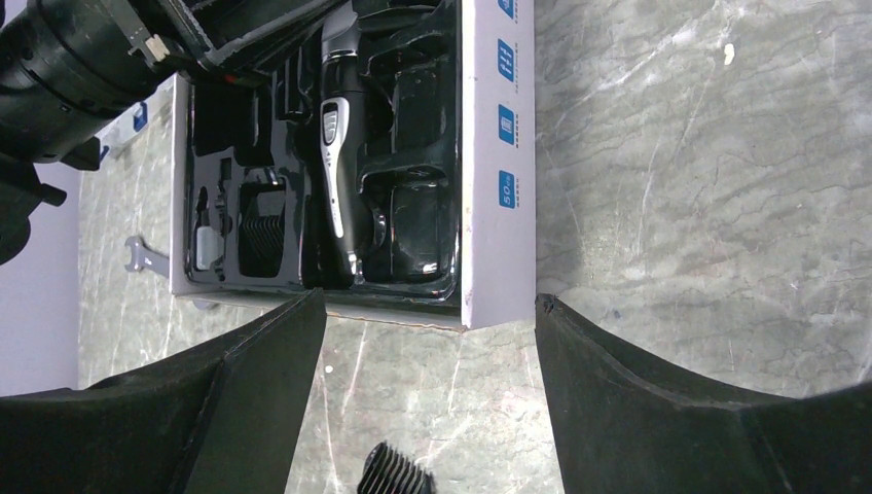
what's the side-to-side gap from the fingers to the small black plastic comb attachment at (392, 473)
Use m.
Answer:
0.026 metres left
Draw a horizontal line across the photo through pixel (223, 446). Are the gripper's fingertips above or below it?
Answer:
above
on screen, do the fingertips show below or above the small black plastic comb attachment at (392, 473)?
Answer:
above
